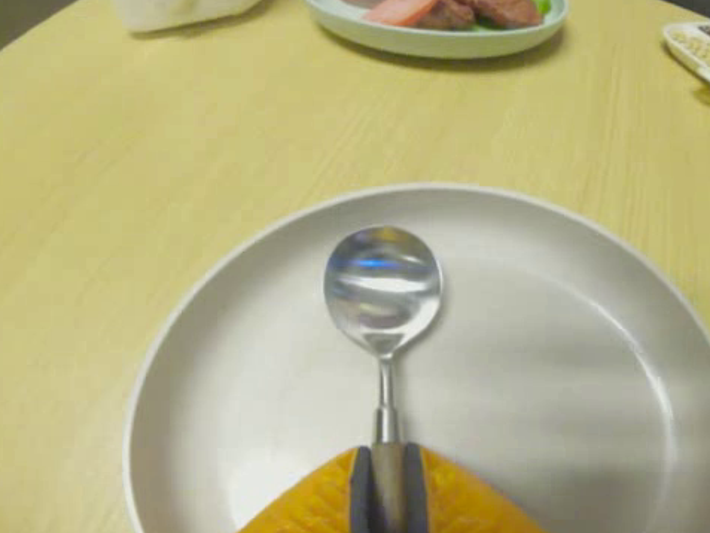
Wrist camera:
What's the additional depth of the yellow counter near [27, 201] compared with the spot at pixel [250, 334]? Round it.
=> 0.07 m
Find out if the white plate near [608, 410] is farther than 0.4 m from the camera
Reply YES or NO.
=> NO
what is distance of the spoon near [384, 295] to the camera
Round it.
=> 0.18 m
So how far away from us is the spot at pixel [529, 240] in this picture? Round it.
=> 0.20 m
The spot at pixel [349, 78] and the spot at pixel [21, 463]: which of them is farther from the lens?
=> The spot at pixel [349, 78]
